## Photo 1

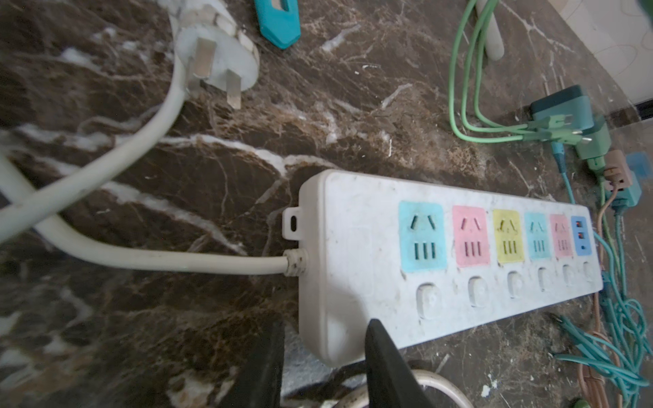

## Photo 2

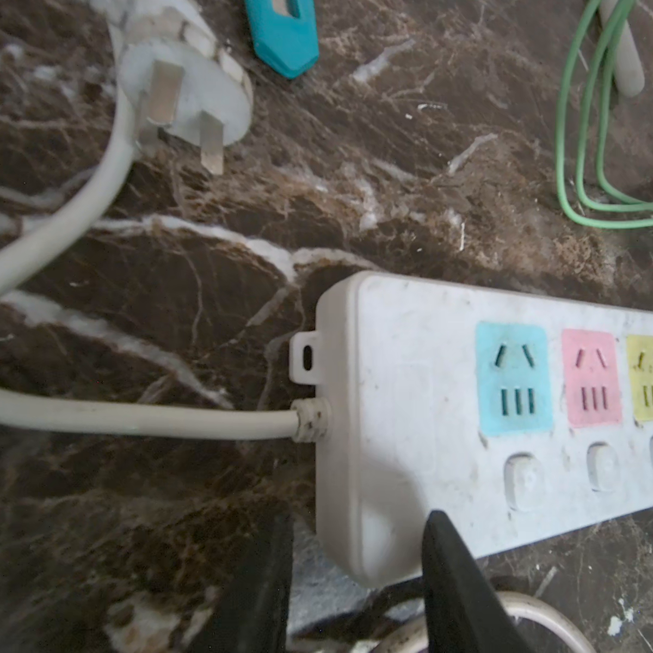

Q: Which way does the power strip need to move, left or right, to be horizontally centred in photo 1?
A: Left
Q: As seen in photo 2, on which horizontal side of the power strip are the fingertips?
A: Left
